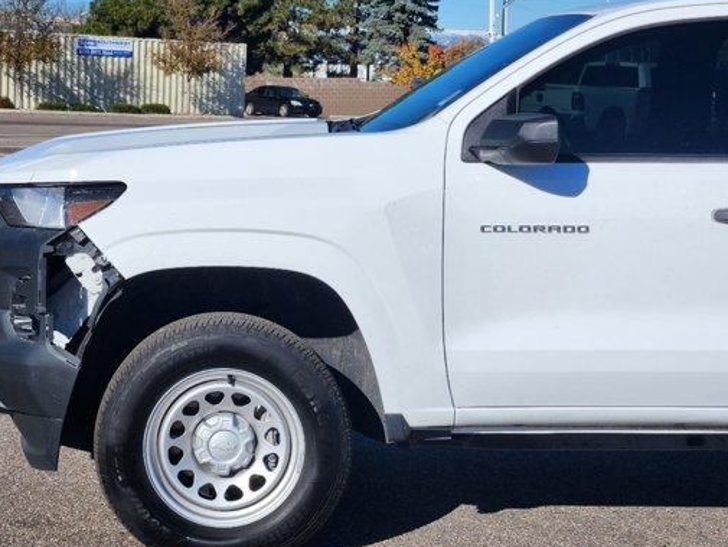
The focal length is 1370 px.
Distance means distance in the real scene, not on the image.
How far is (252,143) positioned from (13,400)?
1.27 m

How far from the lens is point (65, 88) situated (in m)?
65.0

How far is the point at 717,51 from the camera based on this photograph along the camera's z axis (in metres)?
5.27

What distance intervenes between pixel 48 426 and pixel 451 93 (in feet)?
6.56

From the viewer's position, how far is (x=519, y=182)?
16.2 feet

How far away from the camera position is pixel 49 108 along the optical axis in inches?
2416

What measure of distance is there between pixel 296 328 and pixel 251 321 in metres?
0.35

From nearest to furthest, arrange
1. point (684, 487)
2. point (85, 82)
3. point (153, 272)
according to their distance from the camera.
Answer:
point (153, 272), point (684, 487), point (85, 82)

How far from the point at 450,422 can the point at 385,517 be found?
2.76 feet

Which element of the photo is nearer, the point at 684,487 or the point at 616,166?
the point at 616,166

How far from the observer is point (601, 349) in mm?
4954

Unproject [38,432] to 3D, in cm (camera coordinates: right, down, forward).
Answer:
(-117, 57, 492)

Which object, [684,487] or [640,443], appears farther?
[684,487]

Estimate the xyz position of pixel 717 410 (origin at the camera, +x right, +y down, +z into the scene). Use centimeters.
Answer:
(129, 50, 503)

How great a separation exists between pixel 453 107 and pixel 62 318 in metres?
1.64

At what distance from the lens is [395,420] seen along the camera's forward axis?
16.3ft

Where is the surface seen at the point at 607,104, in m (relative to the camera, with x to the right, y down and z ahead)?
(0.92, -0.63, 5.17)

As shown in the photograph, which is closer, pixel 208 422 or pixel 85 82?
pixel 208 422

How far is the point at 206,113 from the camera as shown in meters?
71.4

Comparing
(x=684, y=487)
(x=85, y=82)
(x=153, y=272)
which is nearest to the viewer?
(x=153, y=272)

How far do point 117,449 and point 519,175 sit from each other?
68.3 inches

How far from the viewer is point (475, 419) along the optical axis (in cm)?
498

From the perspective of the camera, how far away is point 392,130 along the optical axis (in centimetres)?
515
